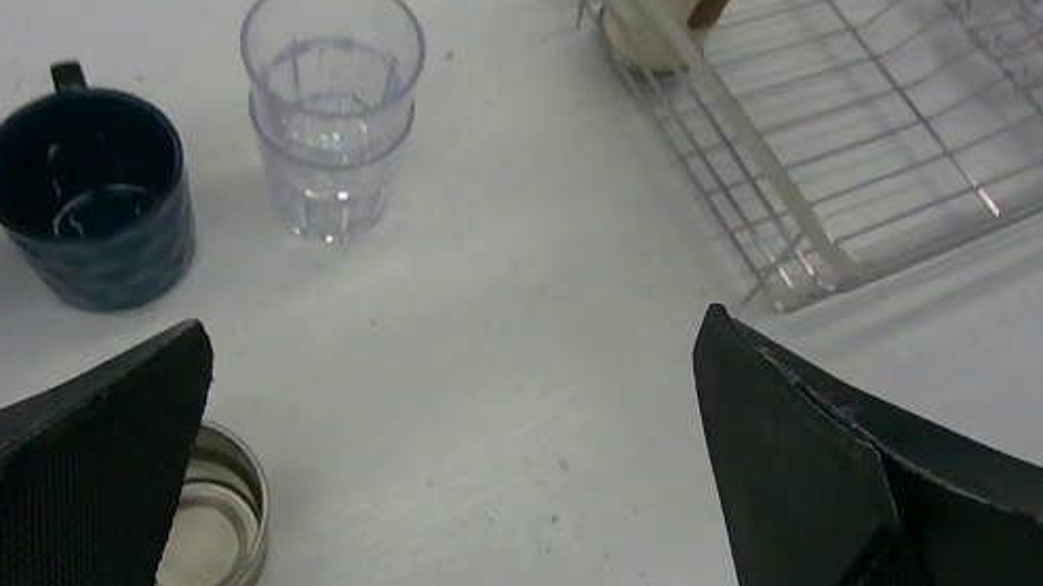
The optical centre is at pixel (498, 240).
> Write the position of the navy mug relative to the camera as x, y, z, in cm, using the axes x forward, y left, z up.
43.3, 21.9, 3.1
